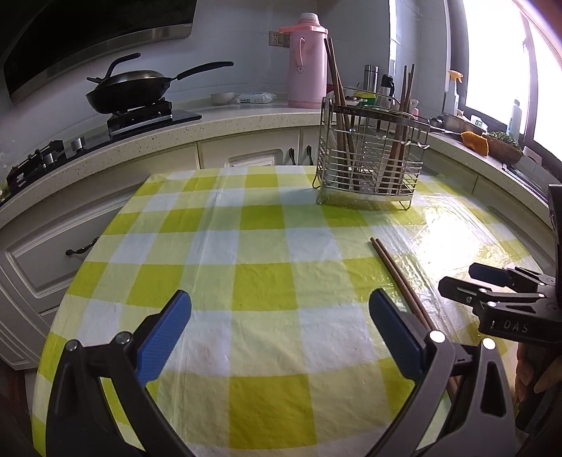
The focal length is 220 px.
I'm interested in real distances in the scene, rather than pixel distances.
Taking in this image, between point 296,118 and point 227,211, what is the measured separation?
36.7 centimetres

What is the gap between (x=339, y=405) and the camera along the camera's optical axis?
4.33 inches

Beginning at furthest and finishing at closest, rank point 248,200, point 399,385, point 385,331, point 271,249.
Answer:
1. point 248,200
2. point 271,249
3. point 399,385
4. point 385,331

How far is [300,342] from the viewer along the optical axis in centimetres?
15.3

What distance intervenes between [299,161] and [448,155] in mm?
461

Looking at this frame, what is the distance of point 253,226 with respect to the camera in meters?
0.271

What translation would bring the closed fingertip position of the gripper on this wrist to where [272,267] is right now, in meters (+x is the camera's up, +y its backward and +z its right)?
(-0.001, -0.086, -0.007)

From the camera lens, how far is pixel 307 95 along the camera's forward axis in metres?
0.603

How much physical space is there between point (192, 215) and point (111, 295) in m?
0.159

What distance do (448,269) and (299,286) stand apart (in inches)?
7.64

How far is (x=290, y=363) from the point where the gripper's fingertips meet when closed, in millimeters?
64

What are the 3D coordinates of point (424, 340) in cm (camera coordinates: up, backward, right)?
(-4.3, -6.3, 5.7)

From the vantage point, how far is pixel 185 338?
150 millimetres

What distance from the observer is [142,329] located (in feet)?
0.233

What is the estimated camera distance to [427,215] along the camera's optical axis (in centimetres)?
30.6

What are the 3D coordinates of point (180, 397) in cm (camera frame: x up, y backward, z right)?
(-11.9, -10.9, -7.1)

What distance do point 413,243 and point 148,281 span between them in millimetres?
321

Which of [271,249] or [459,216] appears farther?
[459,216]

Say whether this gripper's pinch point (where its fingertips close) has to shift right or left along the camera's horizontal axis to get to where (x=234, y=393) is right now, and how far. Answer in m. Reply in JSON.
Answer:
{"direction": "left", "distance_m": 0.032}

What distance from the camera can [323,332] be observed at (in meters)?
0.160

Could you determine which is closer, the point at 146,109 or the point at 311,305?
the point at 311,305

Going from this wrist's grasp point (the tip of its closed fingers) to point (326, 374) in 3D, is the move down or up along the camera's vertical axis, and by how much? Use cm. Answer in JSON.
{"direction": "down", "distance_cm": 7.0}

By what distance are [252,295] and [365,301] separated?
0.105 m

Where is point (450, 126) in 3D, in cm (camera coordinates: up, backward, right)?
(45.6, -63.8, 74.1)

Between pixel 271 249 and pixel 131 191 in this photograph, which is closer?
pixel 271 249

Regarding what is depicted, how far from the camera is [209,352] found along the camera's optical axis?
14.2 cm

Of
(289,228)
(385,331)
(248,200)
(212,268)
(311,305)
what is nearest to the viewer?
(385,331)
